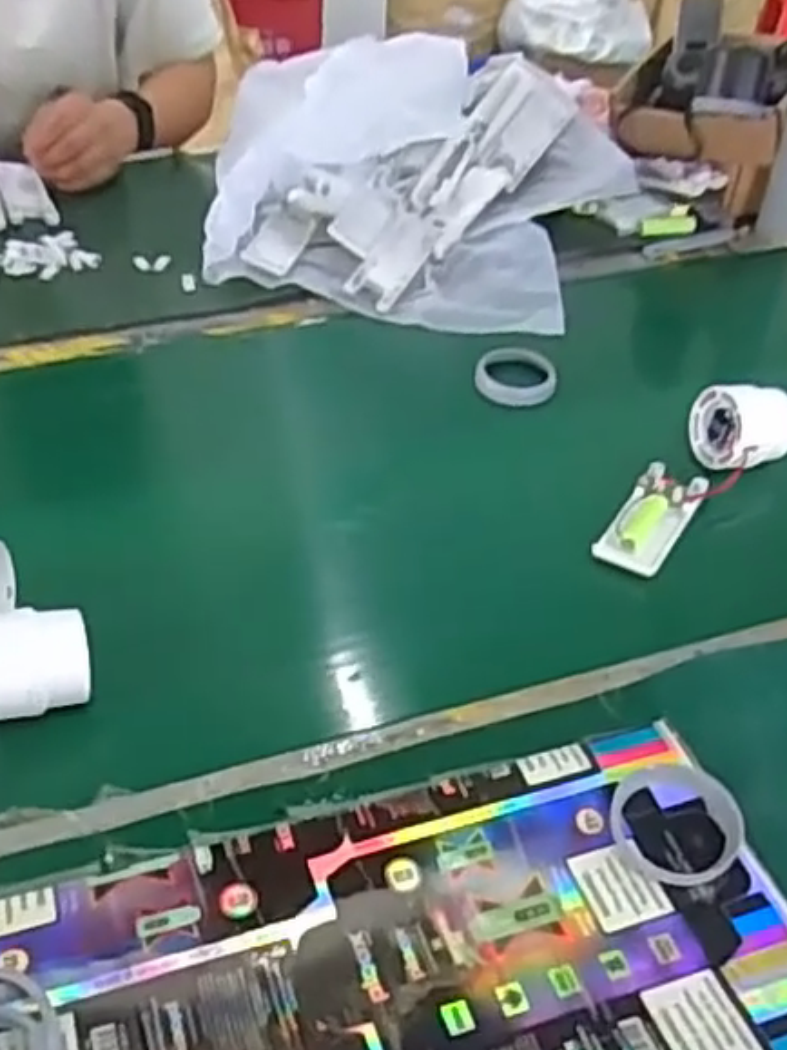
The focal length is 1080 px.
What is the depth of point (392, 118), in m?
0.859
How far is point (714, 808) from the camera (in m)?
0.498
